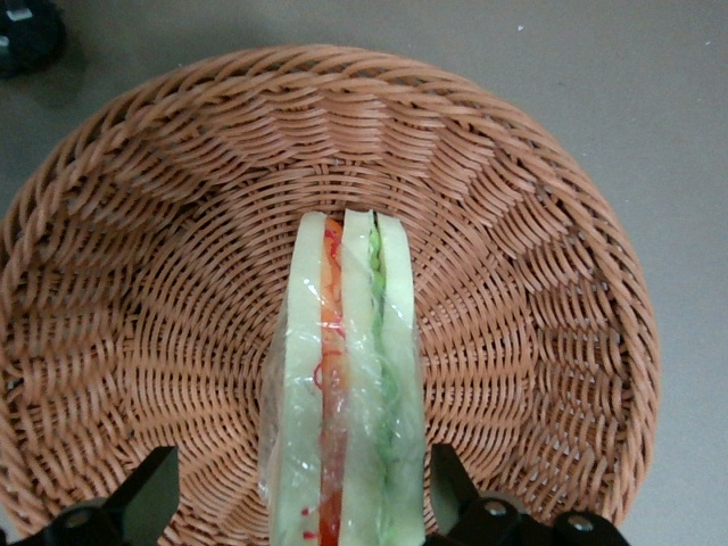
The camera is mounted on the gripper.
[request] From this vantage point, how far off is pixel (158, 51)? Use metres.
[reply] 0.205
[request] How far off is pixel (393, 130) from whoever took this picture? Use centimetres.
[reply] 18.3
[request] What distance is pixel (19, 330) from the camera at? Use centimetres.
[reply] 17.8
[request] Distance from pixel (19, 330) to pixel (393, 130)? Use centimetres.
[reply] 17.3
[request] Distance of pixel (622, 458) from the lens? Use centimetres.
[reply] 19.2
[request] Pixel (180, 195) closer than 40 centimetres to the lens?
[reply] Yep.
